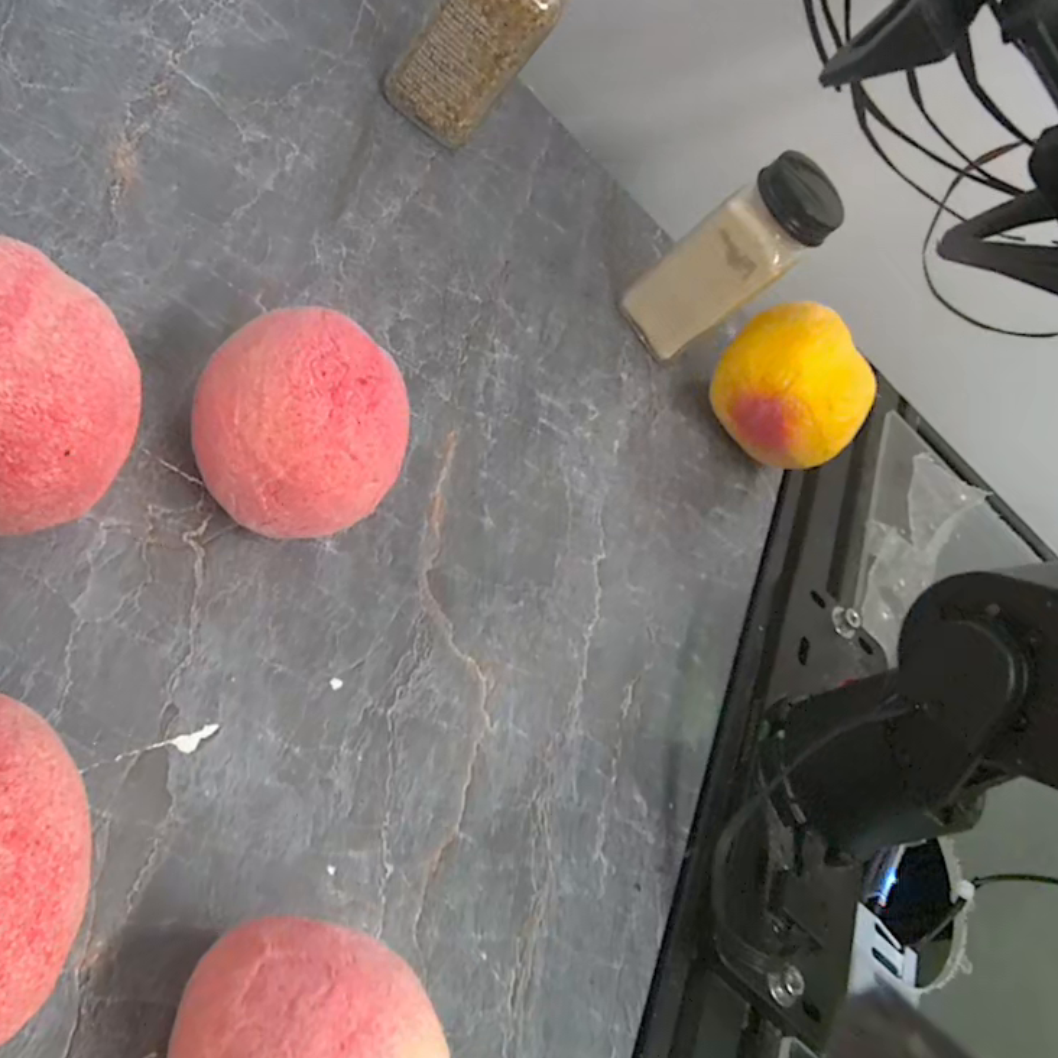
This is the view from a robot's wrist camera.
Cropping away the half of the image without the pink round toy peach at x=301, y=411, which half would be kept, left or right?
Left
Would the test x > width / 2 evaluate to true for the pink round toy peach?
No
